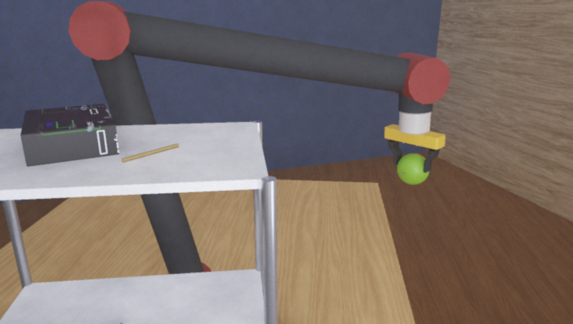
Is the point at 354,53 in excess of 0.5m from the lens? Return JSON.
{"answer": true}
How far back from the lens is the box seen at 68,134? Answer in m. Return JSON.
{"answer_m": 0.377}
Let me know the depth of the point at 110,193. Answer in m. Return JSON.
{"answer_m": 0.335}
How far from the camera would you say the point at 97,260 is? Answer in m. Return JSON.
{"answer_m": 1.313}
